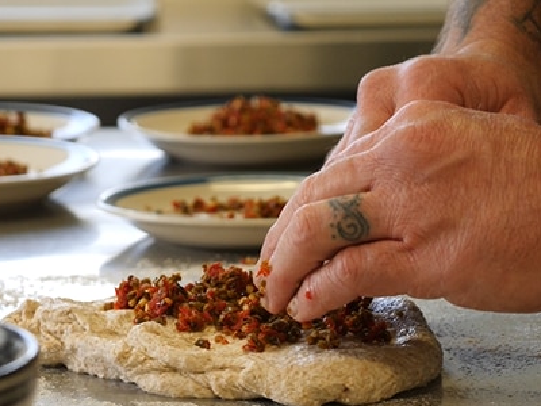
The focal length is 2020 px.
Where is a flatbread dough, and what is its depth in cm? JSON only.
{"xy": [231, 363], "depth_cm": 91.7}
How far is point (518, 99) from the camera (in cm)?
107.8
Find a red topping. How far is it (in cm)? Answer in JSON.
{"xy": [241, 311], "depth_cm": 97.3}
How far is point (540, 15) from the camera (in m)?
1.153
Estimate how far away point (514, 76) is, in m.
1.084
